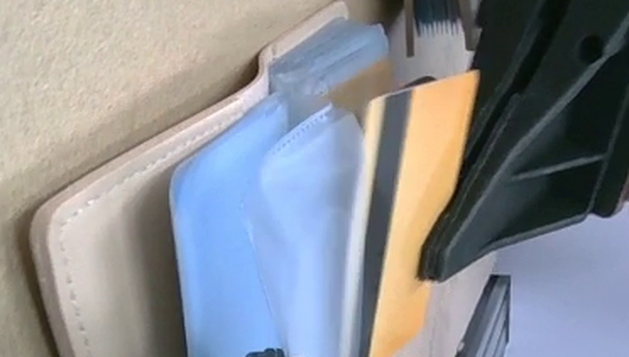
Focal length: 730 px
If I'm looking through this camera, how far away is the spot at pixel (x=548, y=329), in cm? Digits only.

73.5

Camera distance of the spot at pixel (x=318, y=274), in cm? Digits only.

18.2

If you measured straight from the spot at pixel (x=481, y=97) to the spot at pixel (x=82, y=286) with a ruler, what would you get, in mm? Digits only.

149

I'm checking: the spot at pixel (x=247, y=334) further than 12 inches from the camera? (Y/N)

N

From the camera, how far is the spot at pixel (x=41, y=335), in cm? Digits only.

11.5

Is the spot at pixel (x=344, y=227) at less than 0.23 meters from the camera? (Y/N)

Y

